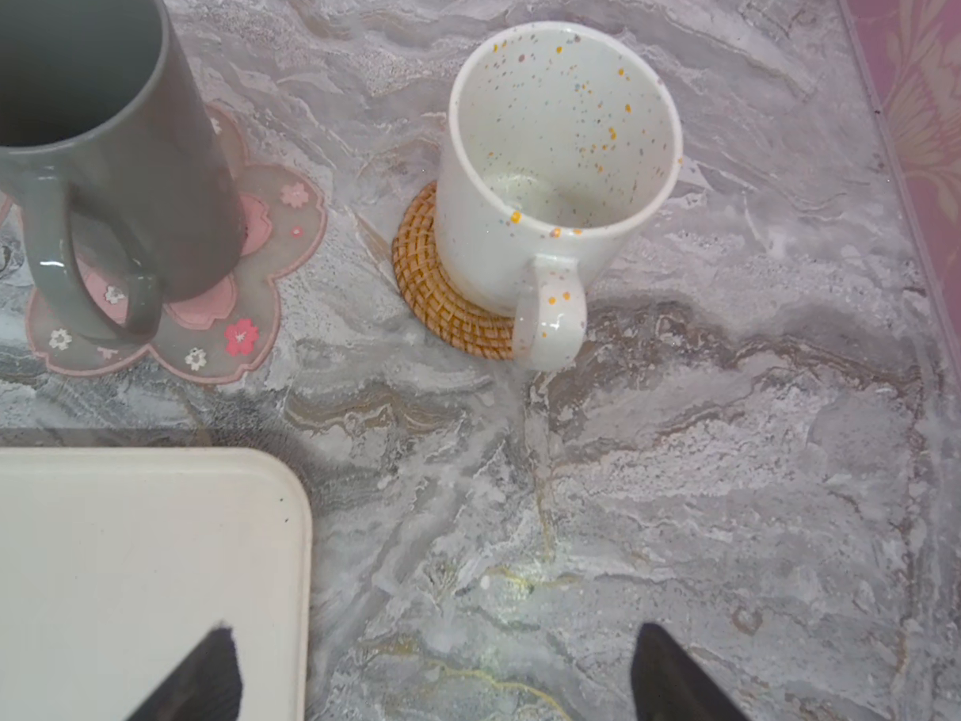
1. Does the tall dark grey mug near (77, 110) appear on the right-hand side relative to the gripper? (yes/no)
no
2. If the gripper were to line up with the white speckled mug near (554, 159), would it shift left or right?
right
3. From the end effector's own viewpoint, up or down to point at the tall dark grey mug near (77, 110)?
up
4. Tell me how far the end effector's fingertips are from the tan rattan round. Measure in cm.
20.2 centimetres
